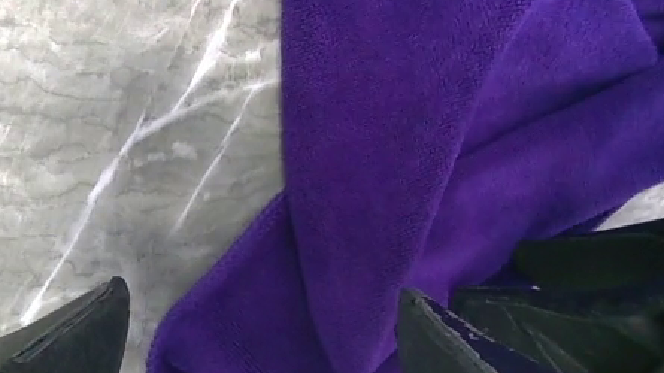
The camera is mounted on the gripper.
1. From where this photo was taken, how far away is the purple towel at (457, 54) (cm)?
19.9 centimetres
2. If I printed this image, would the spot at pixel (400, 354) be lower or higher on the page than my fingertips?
lower
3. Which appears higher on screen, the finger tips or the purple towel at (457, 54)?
the purple towel at (457, 54)
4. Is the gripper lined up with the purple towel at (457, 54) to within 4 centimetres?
nope
